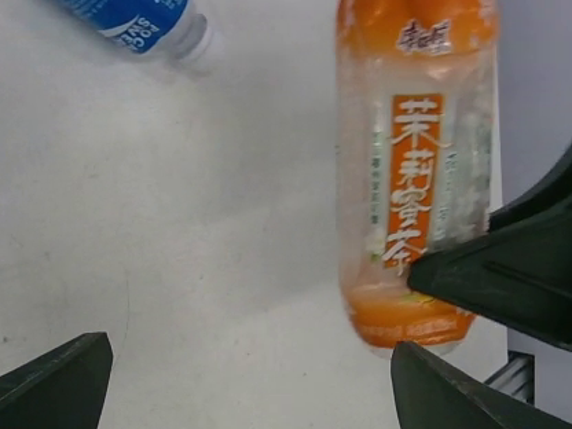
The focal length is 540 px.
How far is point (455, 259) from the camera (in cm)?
25.1
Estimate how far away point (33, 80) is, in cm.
31.8
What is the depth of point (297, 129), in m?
0.45
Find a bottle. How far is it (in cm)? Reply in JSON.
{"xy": [417, 21], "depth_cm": 20.6}
